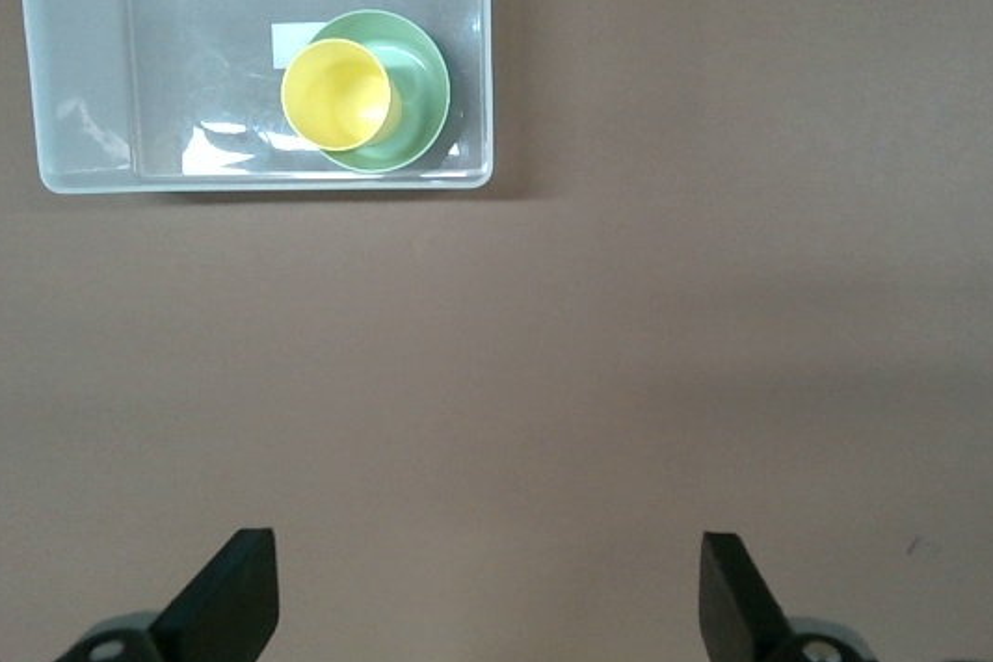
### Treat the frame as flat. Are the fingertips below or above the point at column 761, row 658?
The fingertips appear above the point at column 761, row 658 in the frame.

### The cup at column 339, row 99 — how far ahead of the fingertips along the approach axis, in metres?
Close to 0.375 metres.

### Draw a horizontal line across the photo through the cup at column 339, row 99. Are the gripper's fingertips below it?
Yes.

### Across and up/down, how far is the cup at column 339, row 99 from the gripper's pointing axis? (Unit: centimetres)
It's 13.2 centimetres to the left and 17.8 centimetres up.

